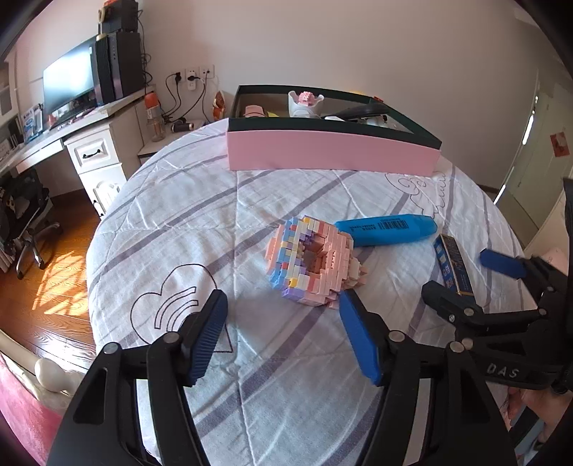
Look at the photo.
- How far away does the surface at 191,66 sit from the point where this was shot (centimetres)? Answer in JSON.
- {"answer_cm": 89.4}
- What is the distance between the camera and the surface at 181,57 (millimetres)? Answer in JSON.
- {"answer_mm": 840}
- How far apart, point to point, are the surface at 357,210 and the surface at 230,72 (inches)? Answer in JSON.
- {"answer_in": 49.0}
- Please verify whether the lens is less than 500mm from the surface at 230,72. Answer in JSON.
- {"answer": false}
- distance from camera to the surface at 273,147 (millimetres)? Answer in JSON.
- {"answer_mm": 217}
